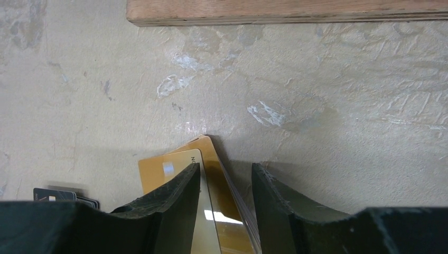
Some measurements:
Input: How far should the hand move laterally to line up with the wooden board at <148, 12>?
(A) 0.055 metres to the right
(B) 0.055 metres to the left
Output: B
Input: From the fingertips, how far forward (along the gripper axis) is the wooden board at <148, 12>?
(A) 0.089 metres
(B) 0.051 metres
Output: A
